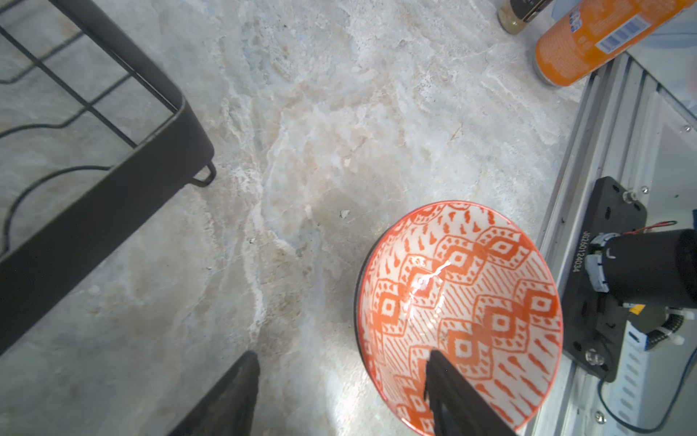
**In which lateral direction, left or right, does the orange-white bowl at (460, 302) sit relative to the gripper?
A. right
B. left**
A. right

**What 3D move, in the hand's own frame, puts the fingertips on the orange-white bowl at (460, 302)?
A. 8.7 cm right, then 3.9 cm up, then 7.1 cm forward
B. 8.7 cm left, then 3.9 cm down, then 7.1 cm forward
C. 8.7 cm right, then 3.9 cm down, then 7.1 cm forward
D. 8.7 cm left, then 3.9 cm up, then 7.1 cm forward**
C. 8.7 cm right, then 3.9 cm down, then 7.1 cm forward

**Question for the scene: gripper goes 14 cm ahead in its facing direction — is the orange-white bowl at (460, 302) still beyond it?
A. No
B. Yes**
A. No

